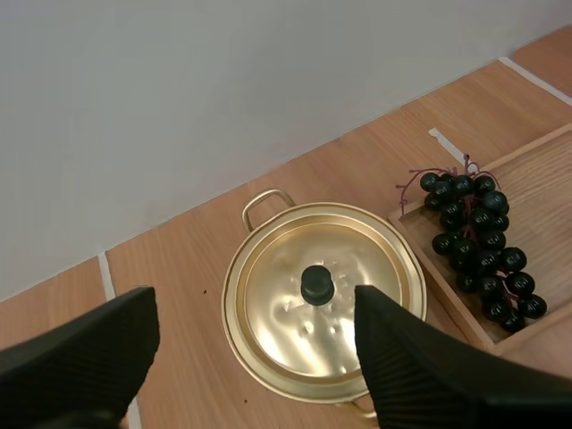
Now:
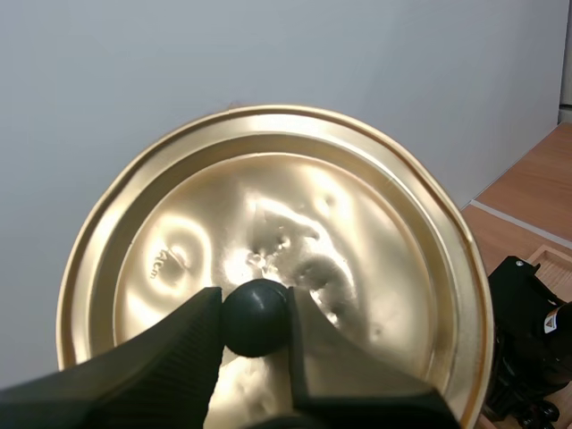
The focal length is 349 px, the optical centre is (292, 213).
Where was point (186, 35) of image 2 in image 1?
out of view
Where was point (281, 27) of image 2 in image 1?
out of view
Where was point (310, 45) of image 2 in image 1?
out of view
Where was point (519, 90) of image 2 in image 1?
out of view
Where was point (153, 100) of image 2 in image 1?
out of view
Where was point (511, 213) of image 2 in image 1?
[548, 78]
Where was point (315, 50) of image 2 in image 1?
out of view
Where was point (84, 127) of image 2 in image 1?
out of view
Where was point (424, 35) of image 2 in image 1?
out of view
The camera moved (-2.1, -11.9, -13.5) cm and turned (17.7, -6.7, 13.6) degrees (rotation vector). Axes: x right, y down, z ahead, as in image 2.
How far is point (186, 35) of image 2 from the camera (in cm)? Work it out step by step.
Match in image 1: out of view, so can't triangulate
Depth ≈ 29.1 cm
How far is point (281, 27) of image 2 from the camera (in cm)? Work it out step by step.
Match in image 1: out of view, so can't triangulate
Depth ≈ 33.0 cm
